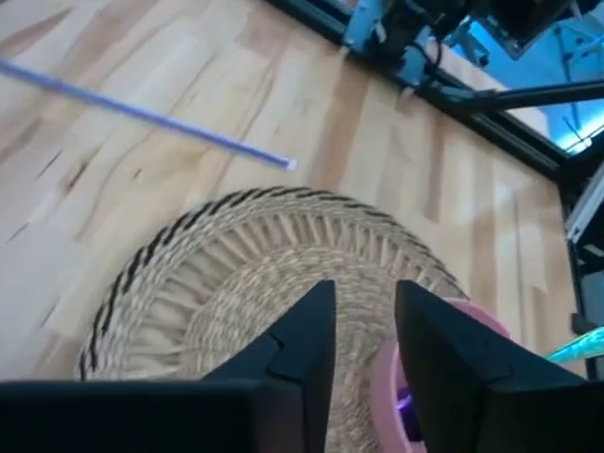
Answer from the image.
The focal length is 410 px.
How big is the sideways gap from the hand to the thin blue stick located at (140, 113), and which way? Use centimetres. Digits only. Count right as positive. -19.0
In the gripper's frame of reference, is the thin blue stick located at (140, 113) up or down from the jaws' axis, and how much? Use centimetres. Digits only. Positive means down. -2.8
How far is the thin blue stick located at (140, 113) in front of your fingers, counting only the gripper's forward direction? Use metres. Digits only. 0.298
